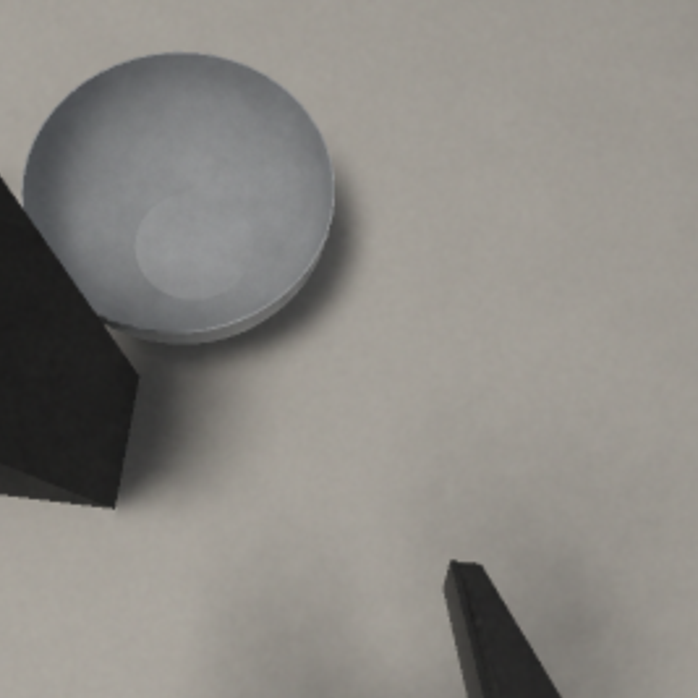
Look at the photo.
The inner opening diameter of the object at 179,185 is 15.0 centimeters.
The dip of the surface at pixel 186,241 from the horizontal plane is 0°.
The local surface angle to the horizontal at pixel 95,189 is 45°.
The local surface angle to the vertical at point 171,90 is 17°.
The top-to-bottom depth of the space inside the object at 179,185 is 6.3 centimeters.
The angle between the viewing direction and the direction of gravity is 19°.
